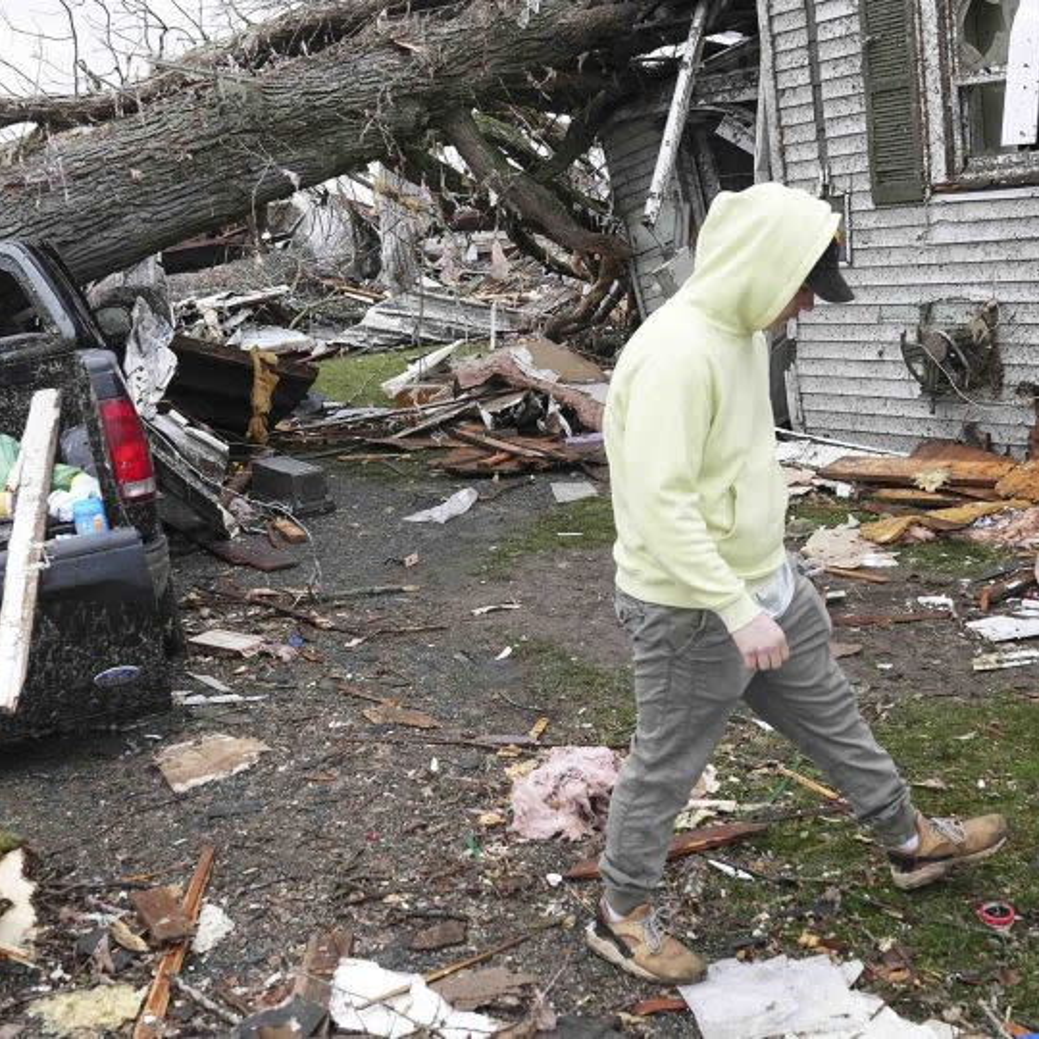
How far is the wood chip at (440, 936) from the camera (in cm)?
371.7
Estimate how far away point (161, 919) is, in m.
3.844
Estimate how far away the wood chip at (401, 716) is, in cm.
542.2
